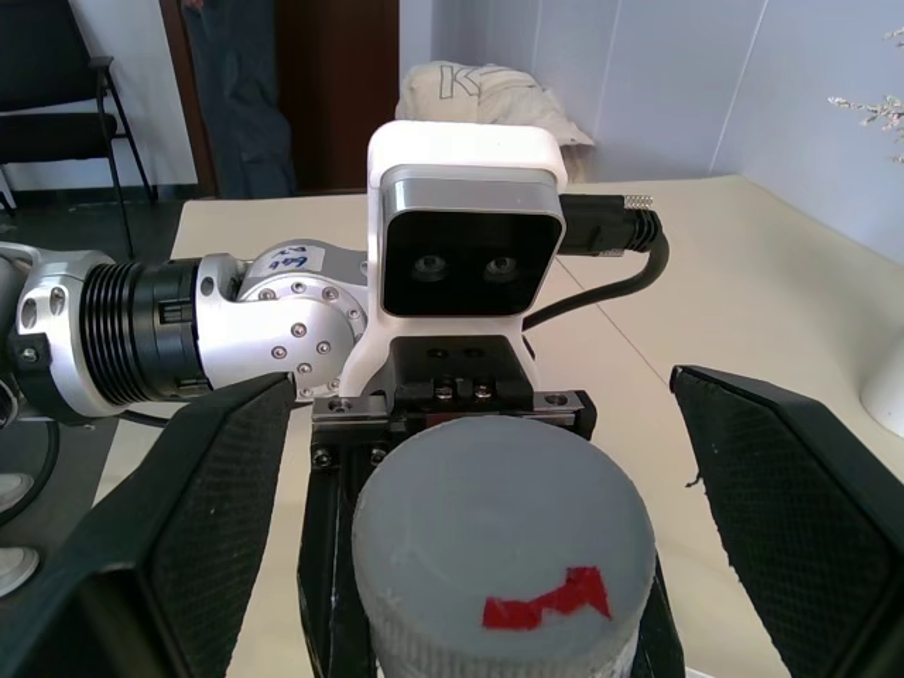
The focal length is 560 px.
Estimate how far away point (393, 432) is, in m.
0.126
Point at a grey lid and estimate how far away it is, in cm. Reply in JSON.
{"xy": [482, 509], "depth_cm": 7.7}
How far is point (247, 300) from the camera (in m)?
0.196
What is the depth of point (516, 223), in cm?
12.0
